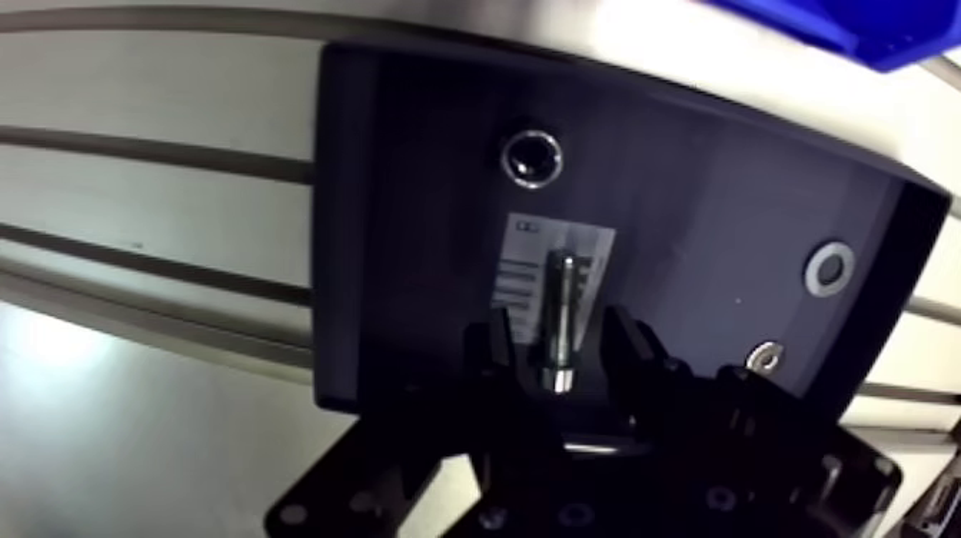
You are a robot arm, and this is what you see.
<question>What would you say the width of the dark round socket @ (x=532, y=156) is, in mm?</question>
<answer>around 18 millimetres</answer>
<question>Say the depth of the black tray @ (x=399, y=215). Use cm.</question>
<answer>around 17.7 centimetres</answer>
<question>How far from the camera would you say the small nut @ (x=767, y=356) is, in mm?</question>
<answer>around 198 millimetres</answer>
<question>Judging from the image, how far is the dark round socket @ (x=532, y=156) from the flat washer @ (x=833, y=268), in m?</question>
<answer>around 0.127 metres</answer>
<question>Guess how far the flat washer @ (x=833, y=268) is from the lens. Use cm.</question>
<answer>around 17.5 centimetres</answer>
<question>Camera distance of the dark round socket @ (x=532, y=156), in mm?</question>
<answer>around 157 millimetres</answer>
